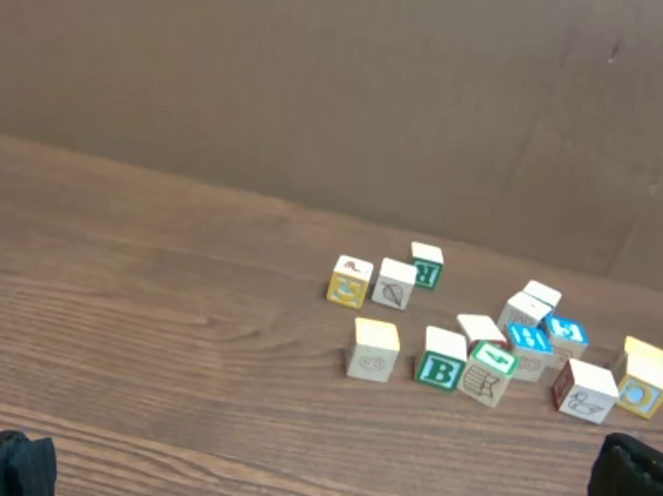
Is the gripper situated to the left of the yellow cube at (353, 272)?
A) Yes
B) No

A

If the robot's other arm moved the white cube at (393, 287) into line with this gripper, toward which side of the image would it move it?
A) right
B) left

B

